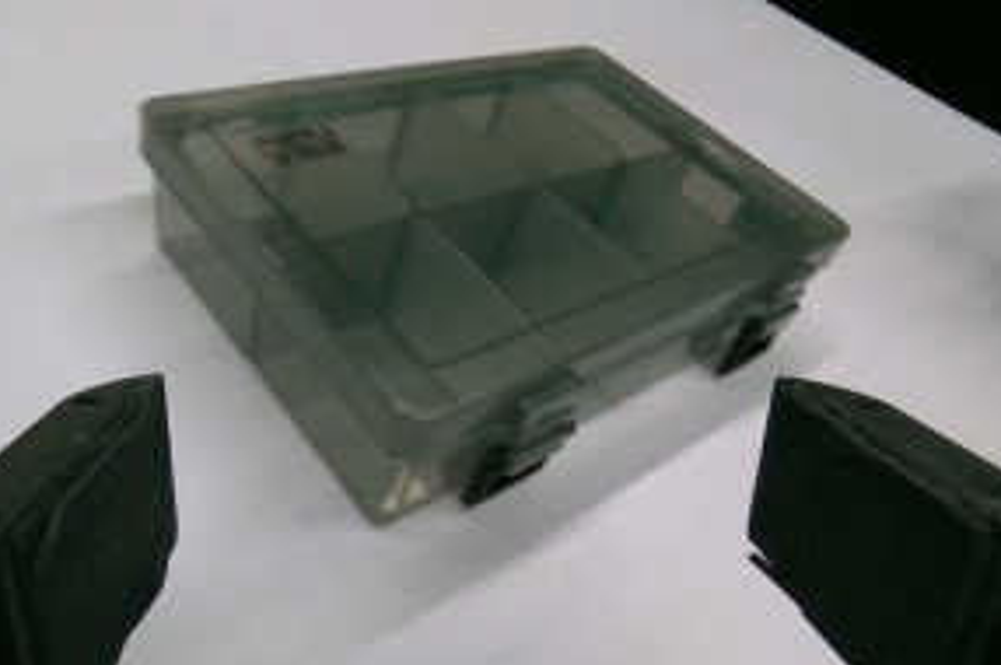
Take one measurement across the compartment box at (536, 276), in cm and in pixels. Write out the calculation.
Actual size ≈ 20.6 cm
Edge pixels: (217, 315), (842, 239)
Size in pixels = √((842 - 217)² + (315 - 239)²) = 630 px
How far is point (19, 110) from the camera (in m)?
0.272
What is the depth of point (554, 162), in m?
0.254
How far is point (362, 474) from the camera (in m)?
0.186
